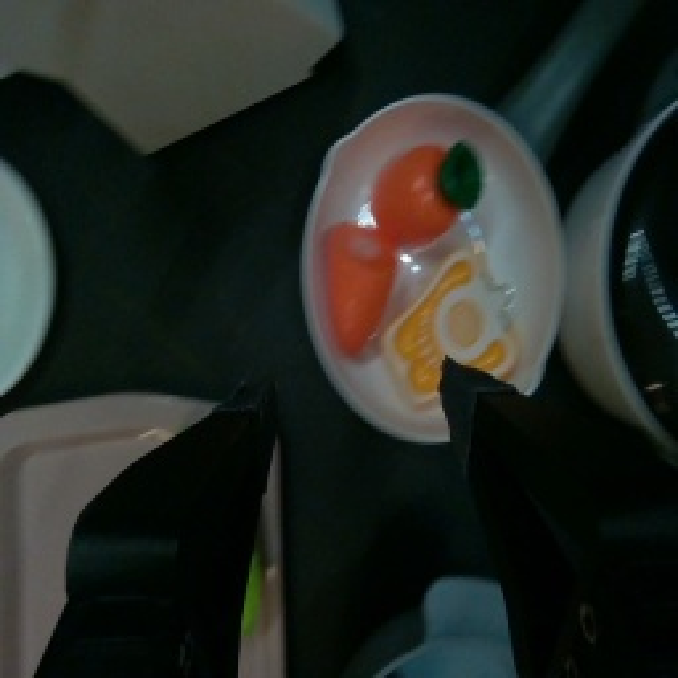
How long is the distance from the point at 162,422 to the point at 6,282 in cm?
9.8

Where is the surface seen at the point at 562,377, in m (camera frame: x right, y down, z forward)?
(0.116, 0.016, 0.217)

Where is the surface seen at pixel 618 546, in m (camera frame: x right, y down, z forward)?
(0.047, 0.027, 0.070)

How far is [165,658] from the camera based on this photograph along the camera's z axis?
65mm

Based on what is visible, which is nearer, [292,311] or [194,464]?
[194,464]

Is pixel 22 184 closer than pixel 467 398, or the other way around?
pixel 467 398

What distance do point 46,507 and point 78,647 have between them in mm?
171

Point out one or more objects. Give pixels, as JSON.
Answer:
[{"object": "round reddish-brown plate", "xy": [369, 149]}]

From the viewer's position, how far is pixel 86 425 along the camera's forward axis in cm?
20.0

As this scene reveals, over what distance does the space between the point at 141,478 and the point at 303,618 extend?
0.150m

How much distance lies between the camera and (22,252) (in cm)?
20.8

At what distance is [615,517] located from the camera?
0.071 m

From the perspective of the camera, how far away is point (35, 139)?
21.5cm

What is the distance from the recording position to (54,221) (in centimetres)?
21.3

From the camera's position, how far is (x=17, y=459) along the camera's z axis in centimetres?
20.0

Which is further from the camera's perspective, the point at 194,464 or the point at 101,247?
the point at 101,247

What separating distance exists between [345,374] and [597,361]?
0.117m

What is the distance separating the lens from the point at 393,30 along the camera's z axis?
0.217m
